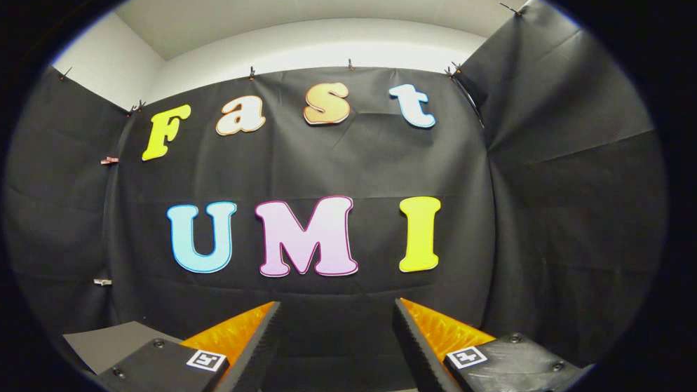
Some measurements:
Give the pixel coordinates of any cloth wall. x=333, y=160
